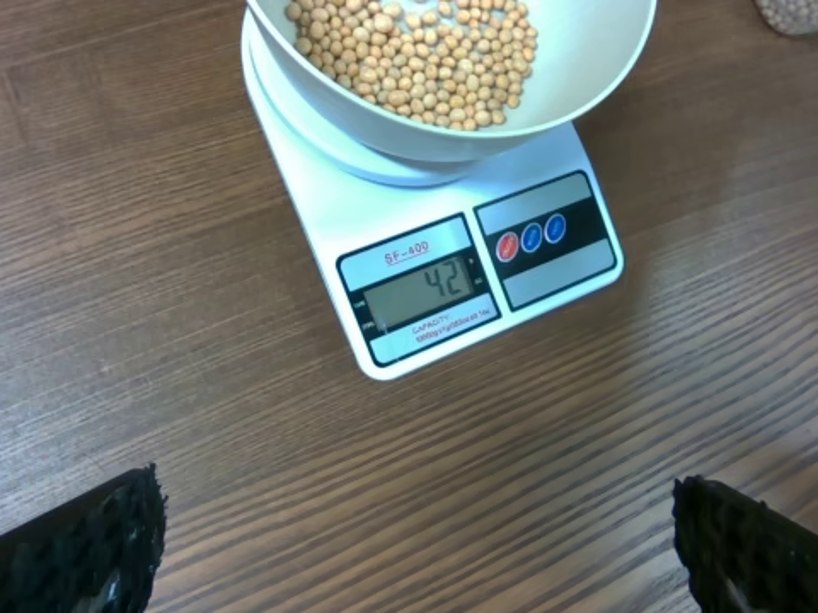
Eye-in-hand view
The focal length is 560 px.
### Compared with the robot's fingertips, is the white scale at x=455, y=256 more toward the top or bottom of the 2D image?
top

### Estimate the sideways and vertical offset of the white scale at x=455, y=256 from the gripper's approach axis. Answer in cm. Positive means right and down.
(1.2, 2.3)

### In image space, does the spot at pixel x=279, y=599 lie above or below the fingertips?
below

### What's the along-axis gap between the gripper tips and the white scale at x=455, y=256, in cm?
18.1

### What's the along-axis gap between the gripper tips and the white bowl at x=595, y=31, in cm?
20.0

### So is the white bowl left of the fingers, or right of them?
right

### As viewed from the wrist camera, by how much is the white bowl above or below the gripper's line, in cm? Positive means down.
-7.5

